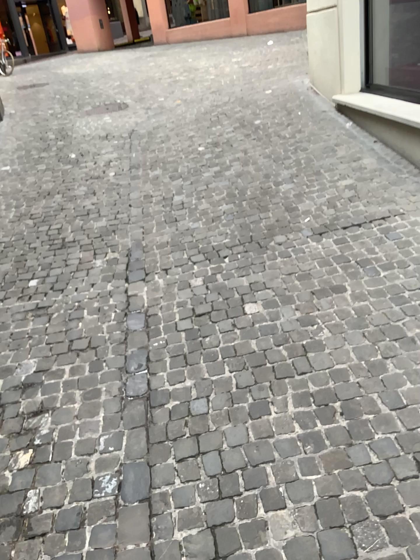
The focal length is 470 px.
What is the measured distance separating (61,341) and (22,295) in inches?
27.1

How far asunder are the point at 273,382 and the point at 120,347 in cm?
88

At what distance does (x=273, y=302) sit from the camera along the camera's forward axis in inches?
104

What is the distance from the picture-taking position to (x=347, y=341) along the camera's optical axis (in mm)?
2270

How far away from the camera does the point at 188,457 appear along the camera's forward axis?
6.16 feet

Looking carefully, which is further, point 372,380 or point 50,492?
point 372,380

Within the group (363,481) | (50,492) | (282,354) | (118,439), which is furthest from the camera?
(282,354)

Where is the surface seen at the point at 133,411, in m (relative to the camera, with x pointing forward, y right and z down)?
(2.13, -0.34, 0.62)

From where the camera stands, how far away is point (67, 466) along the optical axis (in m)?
1.92

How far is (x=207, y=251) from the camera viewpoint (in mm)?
3285

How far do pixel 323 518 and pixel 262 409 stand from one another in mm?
532

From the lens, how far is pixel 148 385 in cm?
227

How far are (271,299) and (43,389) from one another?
1.29 meters

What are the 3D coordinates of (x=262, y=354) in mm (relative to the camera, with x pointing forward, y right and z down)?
(2309, 263, 396)

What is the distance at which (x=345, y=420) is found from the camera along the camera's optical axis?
6.22 ft

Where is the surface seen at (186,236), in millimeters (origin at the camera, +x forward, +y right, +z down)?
(3561, -175, -285)

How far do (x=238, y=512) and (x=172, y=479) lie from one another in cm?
30

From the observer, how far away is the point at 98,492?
1.79m

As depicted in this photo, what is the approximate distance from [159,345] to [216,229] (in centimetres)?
131

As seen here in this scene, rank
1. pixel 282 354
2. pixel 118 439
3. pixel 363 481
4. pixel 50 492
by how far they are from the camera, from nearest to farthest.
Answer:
pixel 363 481 → pixel 50 492 → pixel 118 439 → pixel 282 354

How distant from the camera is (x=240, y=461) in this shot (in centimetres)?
182

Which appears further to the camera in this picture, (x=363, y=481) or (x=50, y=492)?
(x=50, y=492)
